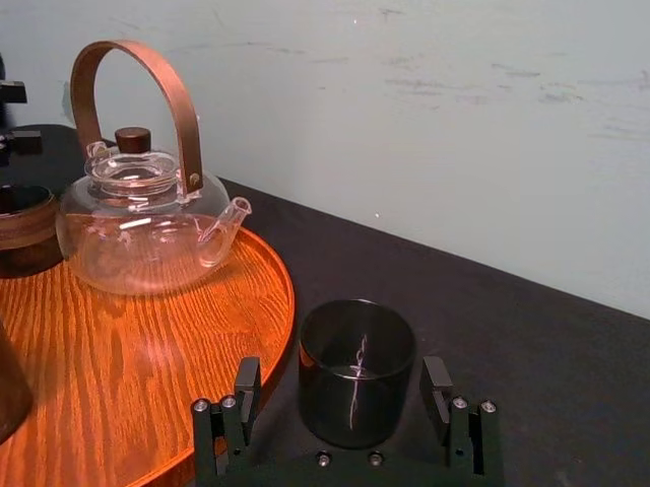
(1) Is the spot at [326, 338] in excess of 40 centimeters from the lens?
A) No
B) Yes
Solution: A
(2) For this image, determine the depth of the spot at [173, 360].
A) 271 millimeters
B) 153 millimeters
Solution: A
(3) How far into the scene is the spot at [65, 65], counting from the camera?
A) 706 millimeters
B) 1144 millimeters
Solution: A
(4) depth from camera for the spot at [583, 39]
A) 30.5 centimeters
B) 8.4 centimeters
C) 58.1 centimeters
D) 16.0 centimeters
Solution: A
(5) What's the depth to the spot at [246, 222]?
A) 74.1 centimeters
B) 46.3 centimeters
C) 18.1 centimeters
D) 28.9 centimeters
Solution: B
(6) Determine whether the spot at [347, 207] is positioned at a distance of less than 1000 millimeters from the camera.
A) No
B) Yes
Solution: B
